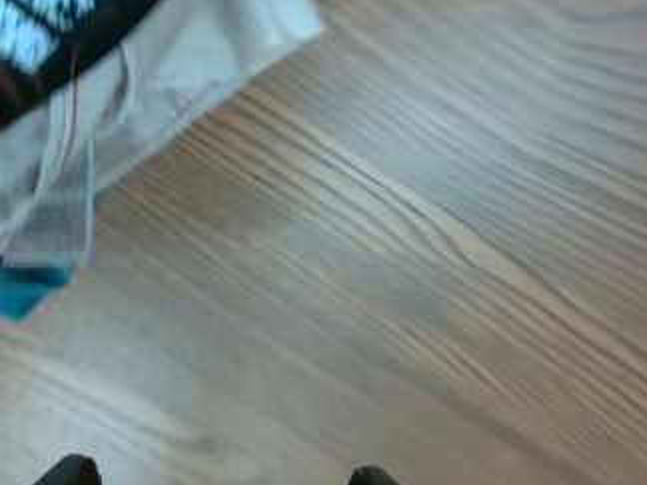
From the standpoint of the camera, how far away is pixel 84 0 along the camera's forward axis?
7.00 inches

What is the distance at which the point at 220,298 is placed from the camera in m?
0.308

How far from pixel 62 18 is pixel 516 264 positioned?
8.96 inches

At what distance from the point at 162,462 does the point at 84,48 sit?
0.741ft

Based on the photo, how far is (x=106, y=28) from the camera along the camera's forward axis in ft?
0.608

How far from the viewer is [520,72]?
0.969 ft

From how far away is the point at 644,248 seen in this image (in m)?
0.323

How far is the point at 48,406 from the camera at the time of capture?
1.030 feet

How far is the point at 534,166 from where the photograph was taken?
307mm

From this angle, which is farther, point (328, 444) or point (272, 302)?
point (328, 444)

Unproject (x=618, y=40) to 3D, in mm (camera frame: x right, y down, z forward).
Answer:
(122, -85, 296)

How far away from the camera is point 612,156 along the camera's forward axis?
0.309 meters

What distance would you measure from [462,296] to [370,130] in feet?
0.298

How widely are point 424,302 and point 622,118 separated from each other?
11.7cm

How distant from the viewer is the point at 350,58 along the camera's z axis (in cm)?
28.6

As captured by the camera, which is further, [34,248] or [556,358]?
[556,358]

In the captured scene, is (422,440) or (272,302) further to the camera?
(422,440)

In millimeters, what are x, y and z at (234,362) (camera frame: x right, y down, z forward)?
(-45, 59, 318)

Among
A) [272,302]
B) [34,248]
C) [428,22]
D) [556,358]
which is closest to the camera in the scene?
[34,248]

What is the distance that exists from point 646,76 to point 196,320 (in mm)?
226

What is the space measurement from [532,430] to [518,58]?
18.1 centimetres

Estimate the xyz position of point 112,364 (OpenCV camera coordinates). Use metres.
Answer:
(-0.105, 0.061, 0.311)

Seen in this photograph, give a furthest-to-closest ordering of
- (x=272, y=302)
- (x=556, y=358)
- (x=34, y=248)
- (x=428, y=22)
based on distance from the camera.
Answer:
(x=556, y=358) > (x=272, y=302) > (x=428, y=22) > (x=34, y=248)
